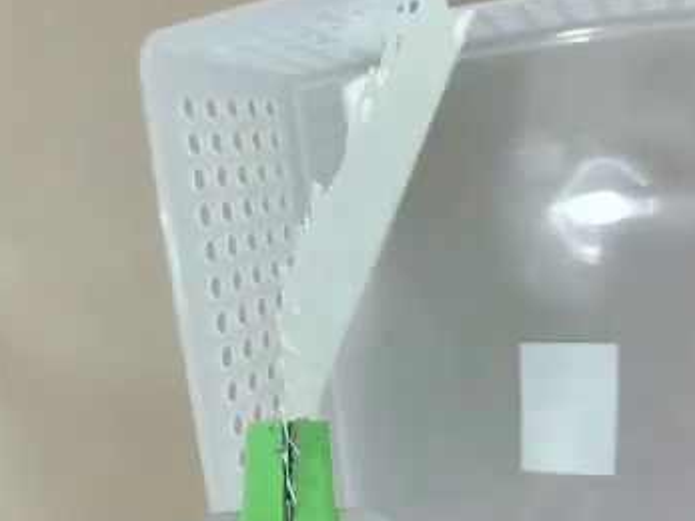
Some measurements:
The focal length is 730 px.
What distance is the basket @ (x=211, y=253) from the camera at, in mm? 236
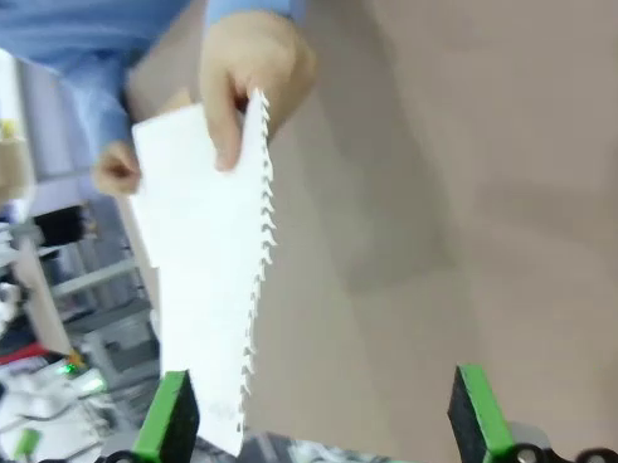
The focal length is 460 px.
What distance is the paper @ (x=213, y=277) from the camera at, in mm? 299
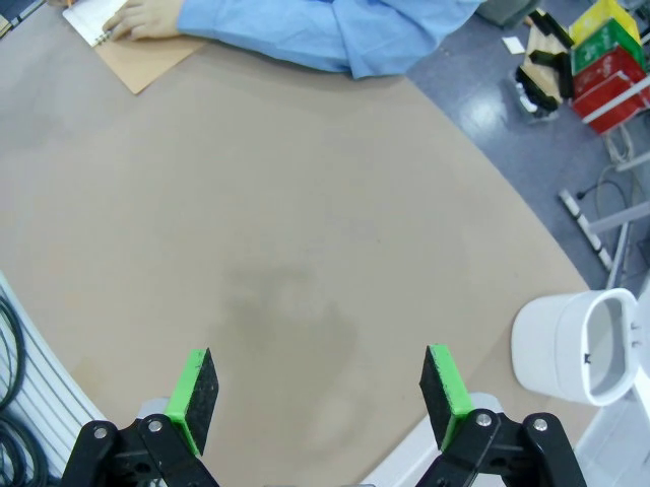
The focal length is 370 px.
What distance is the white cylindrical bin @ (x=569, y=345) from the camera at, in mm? 327
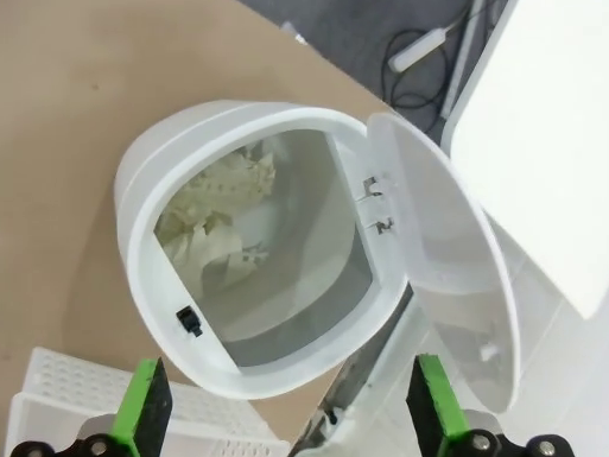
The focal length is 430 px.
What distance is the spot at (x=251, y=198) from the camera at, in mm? 285
